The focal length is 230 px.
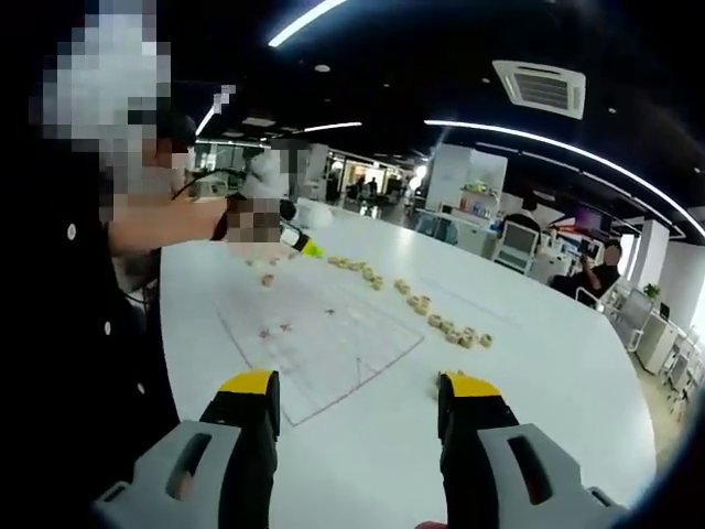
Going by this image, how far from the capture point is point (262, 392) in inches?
3.18

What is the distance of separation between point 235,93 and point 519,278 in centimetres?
514.5

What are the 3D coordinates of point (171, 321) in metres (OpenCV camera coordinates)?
(-0.278, 0.082, 0.252)

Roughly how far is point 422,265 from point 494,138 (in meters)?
4.795

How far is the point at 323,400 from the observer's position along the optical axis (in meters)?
0.212

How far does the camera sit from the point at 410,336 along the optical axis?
349 millimetres

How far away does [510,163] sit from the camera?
13.816 ft

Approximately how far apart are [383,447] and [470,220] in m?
4.068

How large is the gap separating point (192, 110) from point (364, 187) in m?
4.583

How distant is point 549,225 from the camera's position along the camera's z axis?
13.266ft

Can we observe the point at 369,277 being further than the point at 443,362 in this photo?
Yes

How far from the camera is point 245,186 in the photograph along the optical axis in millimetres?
297

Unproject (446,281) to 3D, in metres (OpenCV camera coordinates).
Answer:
(0.242, 0.044, 0.617)

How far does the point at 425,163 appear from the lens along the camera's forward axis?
484.5 cm

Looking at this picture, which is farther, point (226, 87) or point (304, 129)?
point (304, 129)

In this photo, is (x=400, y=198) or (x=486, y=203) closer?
(x=486, y=203)

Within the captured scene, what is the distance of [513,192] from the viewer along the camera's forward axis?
440.2 cm

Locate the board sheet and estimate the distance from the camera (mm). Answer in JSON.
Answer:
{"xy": [318, 336], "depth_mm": 314}
